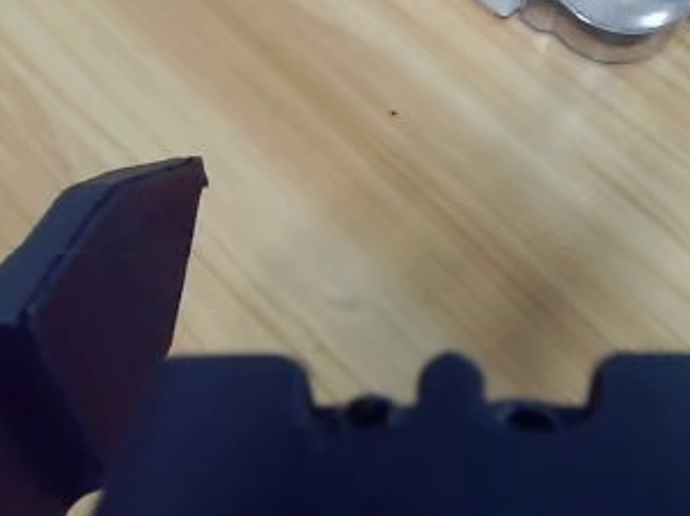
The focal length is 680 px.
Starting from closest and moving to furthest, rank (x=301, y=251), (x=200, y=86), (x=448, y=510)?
(x=448, y=510)
(x=301, y=251)
(x=200, y=86)

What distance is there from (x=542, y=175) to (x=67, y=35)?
0.238 meters

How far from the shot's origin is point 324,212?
30.3 cm

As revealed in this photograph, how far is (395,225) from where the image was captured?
11.69 inches

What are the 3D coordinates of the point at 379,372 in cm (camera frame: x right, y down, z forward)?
(1.4, 4.6, 28.0)

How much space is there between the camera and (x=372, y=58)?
1.058ft

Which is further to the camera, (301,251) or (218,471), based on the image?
(301,251)

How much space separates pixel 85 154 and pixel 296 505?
0.995 ft

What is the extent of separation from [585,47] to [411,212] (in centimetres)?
11.5

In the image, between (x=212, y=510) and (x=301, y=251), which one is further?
(x=301, y=251)

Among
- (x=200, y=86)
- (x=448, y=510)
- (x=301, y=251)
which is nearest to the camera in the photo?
(x=448, y=510)

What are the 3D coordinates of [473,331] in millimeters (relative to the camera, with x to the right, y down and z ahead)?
(53, 30, 279)

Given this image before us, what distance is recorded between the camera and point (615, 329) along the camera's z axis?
0.272 metres

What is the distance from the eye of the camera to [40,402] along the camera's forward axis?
3.34 inches

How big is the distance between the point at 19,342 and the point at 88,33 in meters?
0.304

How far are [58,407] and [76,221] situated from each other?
0.90 inches

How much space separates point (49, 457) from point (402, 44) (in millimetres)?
272

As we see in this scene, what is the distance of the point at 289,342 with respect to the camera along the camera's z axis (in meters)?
0.289

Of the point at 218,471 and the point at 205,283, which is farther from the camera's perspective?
the point at 205,283

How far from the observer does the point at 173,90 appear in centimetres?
33.0

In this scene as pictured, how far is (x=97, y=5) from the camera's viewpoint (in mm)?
349

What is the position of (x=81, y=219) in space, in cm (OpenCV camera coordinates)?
(-3.3, -0.5, 9.3)

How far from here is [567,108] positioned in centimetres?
30.2
